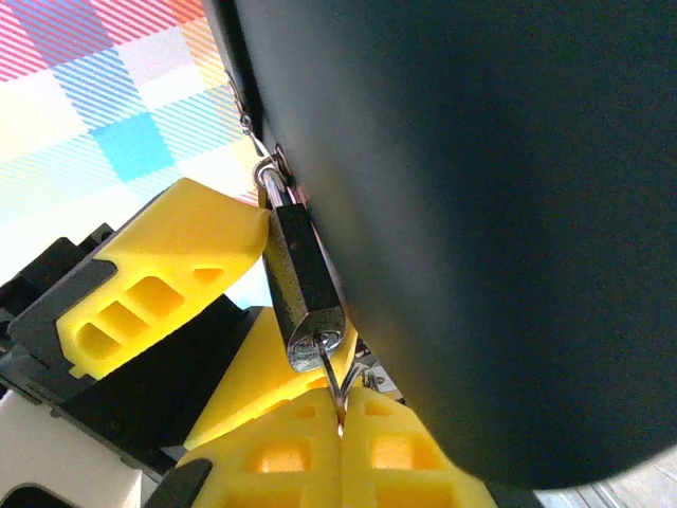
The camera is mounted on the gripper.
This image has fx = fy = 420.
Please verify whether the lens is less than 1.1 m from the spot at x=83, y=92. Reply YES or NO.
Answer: YES.
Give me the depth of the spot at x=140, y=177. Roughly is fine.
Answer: About 0.64 m.
